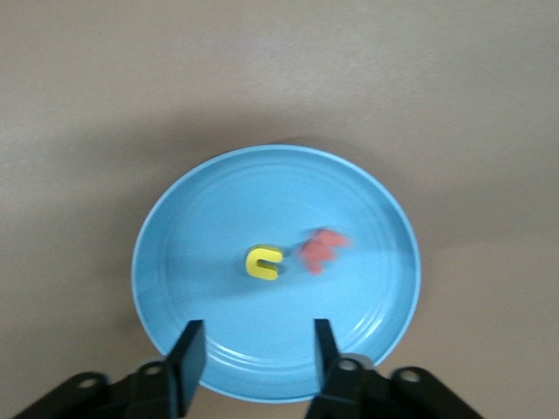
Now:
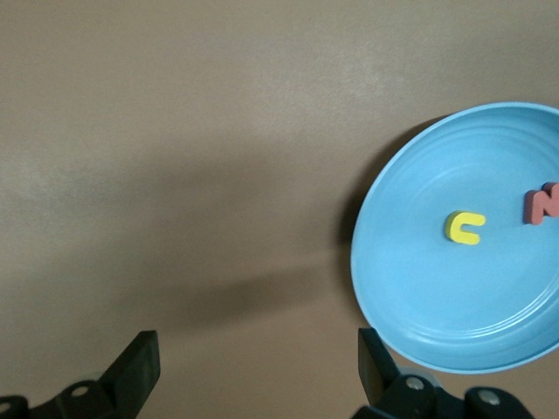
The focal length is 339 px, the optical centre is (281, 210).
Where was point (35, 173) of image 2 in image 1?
out of view
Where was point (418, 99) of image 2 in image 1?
[218, 128]
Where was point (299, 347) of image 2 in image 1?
[107, 357]
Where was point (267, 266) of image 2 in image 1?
[70, 278]
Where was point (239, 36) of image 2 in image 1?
[23, 43]
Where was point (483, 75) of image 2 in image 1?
[287, 110]
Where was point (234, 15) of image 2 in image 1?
[15, 19]
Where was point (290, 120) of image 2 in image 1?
[84, 138]
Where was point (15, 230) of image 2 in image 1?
out of view
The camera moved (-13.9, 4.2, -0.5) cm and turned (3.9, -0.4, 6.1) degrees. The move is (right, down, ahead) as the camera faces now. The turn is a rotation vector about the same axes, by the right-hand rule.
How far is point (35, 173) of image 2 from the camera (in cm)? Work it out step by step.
In image 1: out of view, so can't triangulate
Depth: about 23.1 cm
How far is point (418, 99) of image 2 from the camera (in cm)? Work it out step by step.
In image 1: (218, 128)
Lens distortion: small
With the camera's turn undone = (218, 128) rotated by (-3.9, 0.4, -6.1) degrees = (214, 159)
Shift in x = 214 - 418 = -204 px
Pixels from centre = 214 - 281 = -67 px
Depth = (focal length * move right - pixels from centre * move ahead) / shift = (339 * (-13.9) - (-67) * (-0.5)) / (-204) = (-4712.1 - 33.5) / (-204) = -4745.6 / (-204) = 23.3 cm
